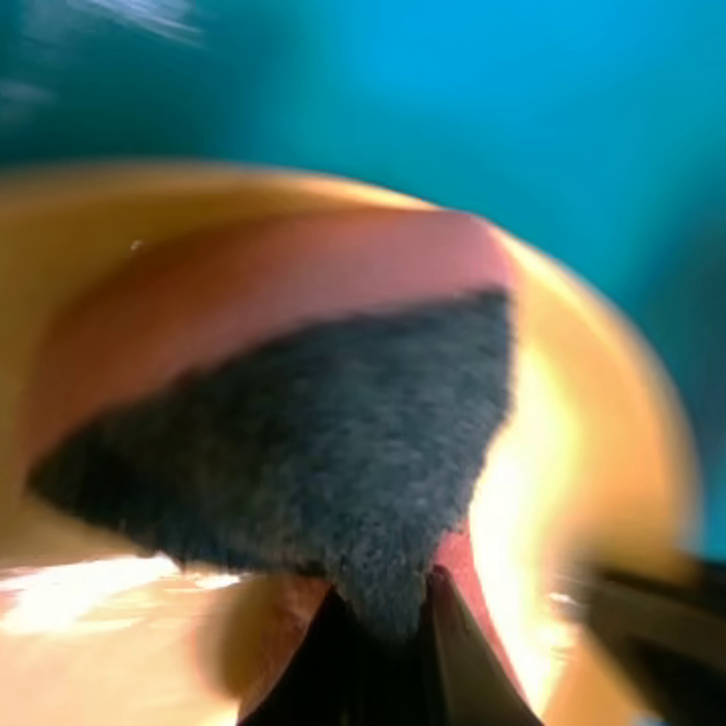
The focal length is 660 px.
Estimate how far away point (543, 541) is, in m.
0.134
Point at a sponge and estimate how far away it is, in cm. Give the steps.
Location: (271, 392)
Edges: (205, 561), (338, 212)
Span in pixels = √((338 - 205)² + (561 - 212)²) = 373 px
Physical span ≈ 5.3 cm
Depth = focal length · physical span / span in pixels = 660 · 5.3 / 373 = 9.4 cm
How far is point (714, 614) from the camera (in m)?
0.108
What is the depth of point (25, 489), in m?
0.085
